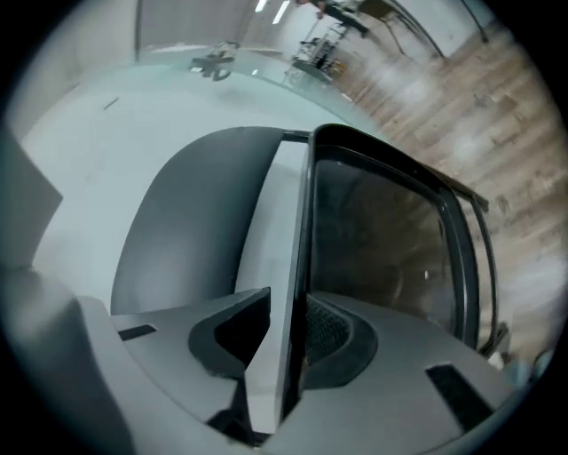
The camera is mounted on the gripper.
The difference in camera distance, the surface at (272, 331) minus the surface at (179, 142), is -48 millimeters.
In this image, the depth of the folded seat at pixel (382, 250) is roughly 150 millimeters.
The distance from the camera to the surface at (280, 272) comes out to 225 millimeters.
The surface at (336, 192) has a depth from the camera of 155 millimeters.
